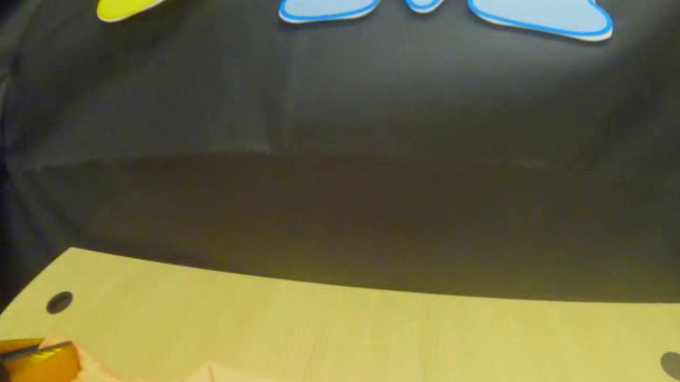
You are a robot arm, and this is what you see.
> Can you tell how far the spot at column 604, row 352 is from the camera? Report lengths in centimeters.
24.5 cm
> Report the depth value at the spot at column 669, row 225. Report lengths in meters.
0.288 m
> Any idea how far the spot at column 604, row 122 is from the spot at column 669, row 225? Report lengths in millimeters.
195 mm
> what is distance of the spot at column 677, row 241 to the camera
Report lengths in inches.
11.4 in
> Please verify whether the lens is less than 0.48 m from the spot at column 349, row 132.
Yes
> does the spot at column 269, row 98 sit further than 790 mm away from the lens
No
